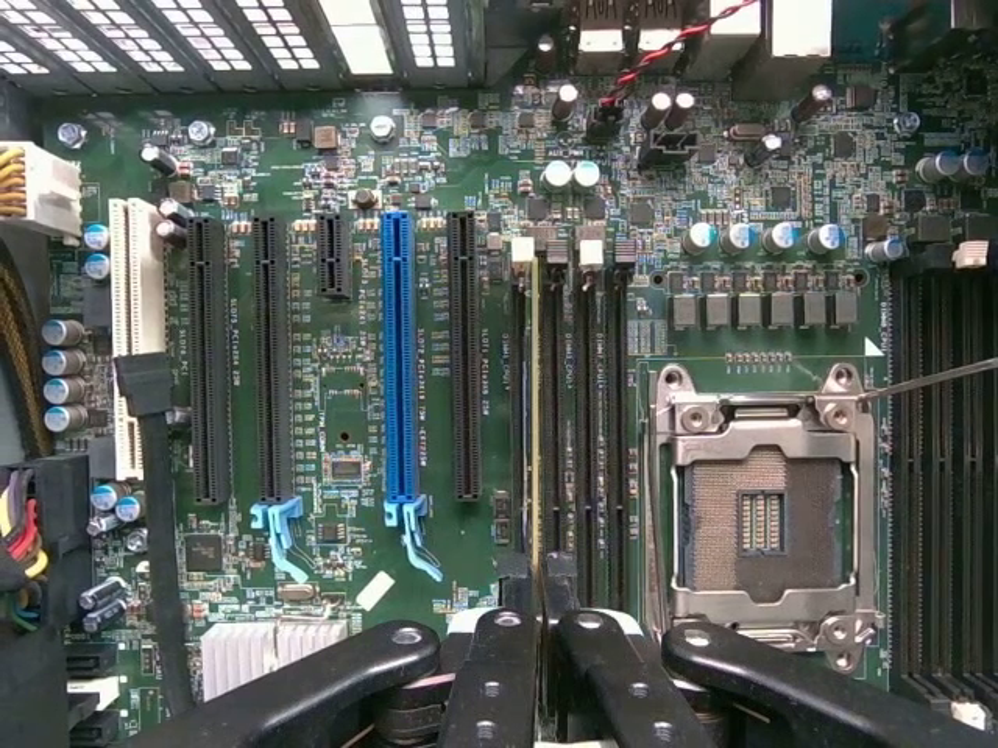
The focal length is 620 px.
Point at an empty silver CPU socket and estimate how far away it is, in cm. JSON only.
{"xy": [763, 507], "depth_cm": 19.9}
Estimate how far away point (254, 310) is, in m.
0.200
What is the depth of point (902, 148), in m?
0.201
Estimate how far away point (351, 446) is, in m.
0.201
